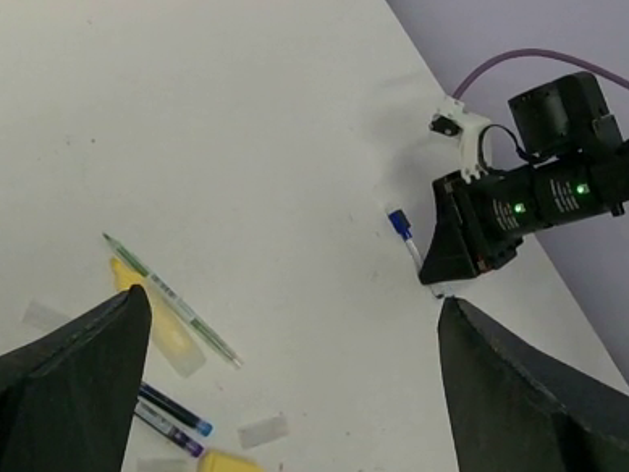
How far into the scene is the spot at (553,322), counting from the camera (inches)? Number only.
30.5
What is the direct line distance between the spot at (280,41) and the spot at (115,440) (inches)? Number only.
24.8
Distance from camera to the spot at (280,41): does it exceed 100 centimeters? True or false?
False.
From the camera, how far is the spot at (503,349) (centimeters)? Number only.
10.6
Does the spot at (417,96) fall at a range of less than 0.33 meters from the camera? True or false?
False.
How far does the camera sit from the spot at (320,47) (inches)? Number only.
29.0
